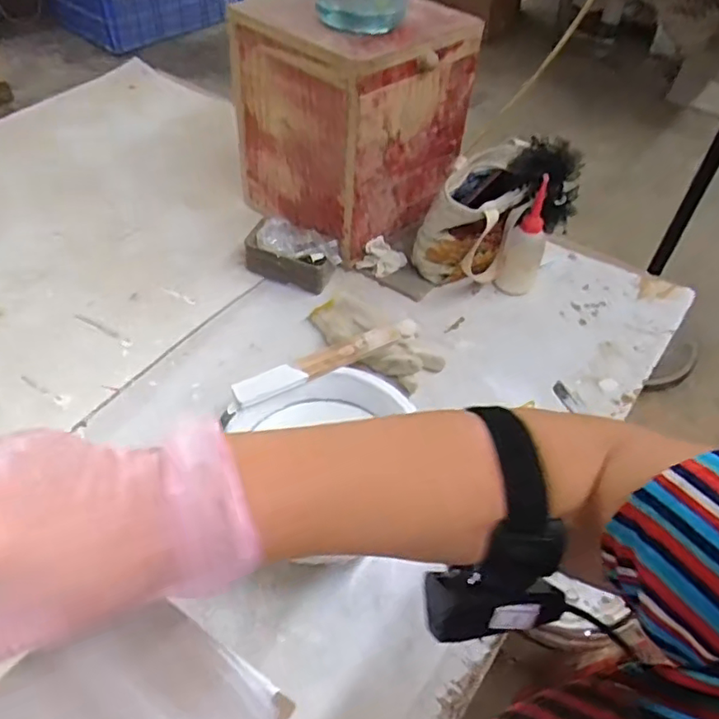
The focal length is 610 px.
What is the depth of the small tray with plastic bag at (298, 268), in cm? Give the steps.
Edge pixels: (245, 238), (324, 288)
True size ≈ 13.6 cm
Size in the image = √((324 − 245)² + (288 − 238)²) = 93 px
Distance = focal length × true size / size in the image = 610 × 13.6 / 93 = 89.2 cm
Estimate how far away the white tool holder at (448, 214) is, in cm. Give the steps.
Edge pixels: (514, 138), (441, 285)
True size ≈ 23.7 cm
Size in the image = √((514 − 441)² + (285 − 138)²) = 164 px
Distance = focal length × true size / size in the image = 610 × 23.7 / 164 = 88.2 cm
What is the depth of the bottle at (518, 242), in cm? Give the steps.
Edge pixels: (548, 175), (508, 294)
True size ≈ 18.0 cm
Size in the image = √((548 − 508)² + (294 − 175)²) = 126 px
Distance = focal length × true size / size in the image = 610 × 18.0 / 126 = 87.1 cm
